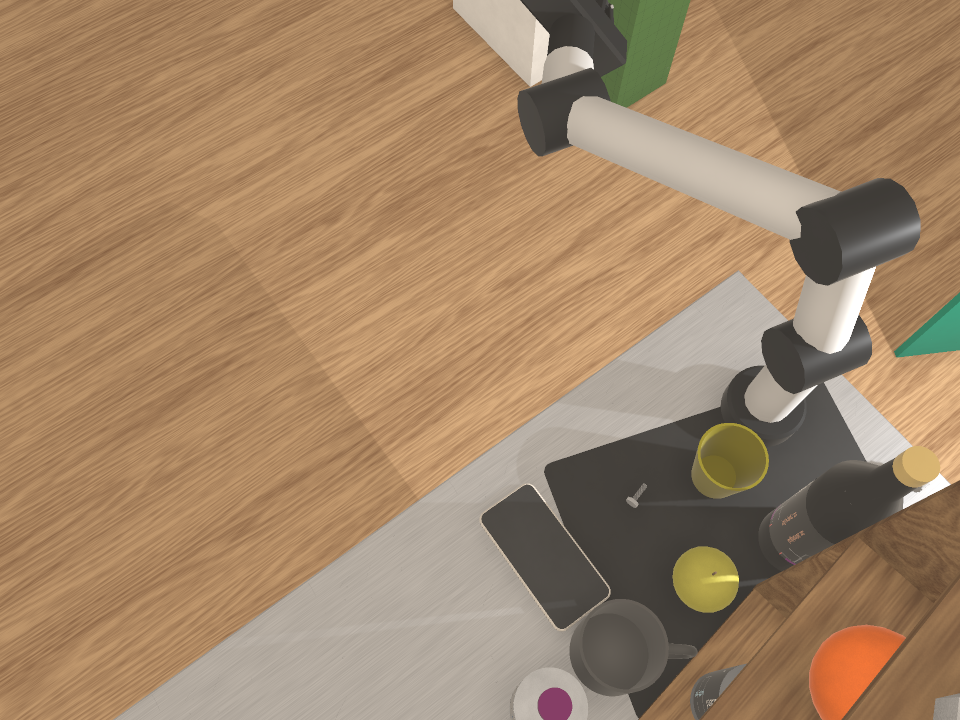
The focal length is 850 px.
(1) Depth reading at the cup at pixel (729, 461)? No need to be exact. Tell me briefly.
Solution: Approximately 98 centimeters.
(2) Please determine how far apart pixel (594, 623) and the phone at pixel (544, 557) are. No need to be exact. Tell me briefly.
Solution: 9 centimeters or so.
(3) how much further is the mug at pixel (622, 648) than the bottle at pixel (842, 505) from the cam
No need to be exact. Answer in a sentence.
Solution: My estimate is 14 centimeters.
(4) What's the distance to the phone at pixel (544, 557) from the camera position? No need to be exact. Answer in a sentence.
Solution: It's about 94 centimeters away.
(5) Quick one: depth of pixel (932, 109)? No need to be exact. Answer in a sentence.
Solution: It's about 196 centimeters away.
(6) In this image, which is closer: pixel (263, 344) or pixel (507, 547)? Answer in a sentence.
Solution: Pixel (507, 547) is the nearer one.
